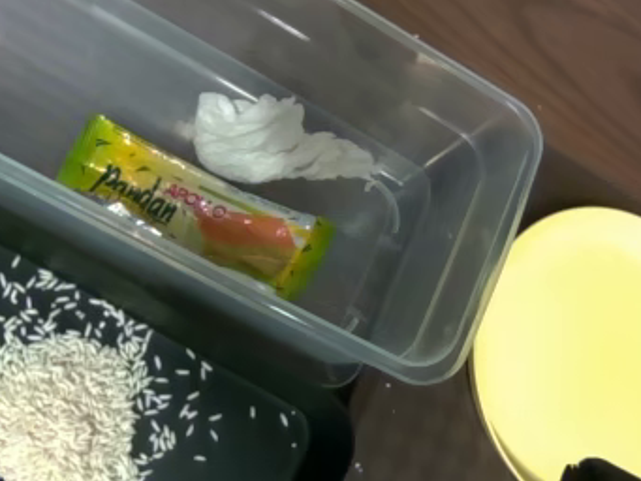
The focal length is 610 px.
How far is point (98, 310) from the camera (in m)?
0.302
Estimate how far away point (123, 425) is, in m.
0.294
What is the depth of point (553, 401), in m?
0.351
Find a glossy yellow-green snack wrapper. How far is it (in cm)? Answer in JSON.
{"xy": [262, 239], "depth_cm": 31.1}
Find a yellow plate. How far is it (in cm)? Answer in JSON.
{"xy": [608, 352], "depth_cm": 36.6}
